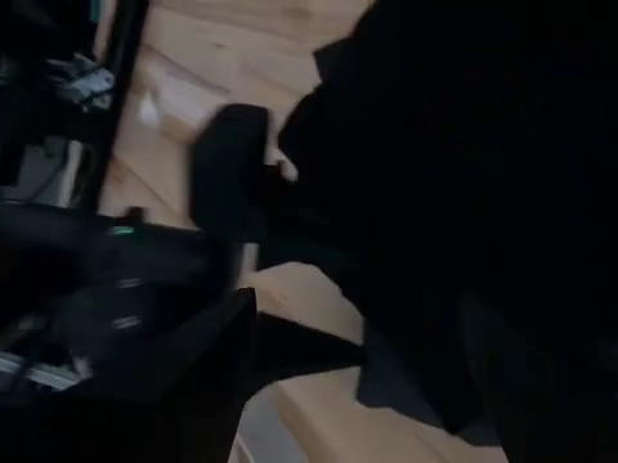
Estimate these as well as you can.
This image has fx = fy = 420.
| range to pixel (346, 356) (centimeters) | 24.1 |
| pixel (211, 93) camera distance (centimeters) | 44.3 |
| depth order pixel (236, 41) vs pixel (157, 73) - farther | pixel (157, 73) |
